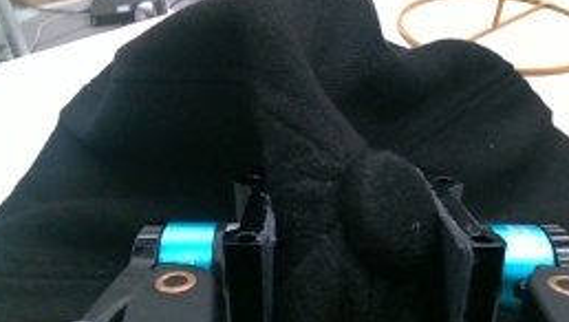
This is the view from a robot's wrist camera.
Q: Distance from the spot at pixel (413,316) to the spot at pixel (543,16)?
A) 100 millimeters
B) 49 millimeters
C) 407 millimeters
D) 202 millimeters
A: C
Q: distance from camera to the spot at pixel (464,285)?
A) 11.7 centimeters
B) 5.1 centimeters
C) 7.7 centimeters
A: C
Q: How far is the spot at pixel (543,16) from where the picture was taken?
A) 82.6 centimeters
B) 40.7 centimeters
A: B
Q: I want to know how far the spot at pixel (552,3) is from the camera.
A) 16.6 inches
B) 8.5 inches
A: A
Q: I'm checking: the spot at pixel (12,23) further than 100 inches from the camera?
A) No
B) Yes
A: A
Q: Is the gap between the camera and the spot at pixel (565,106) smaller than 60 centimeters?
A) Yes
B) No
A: A
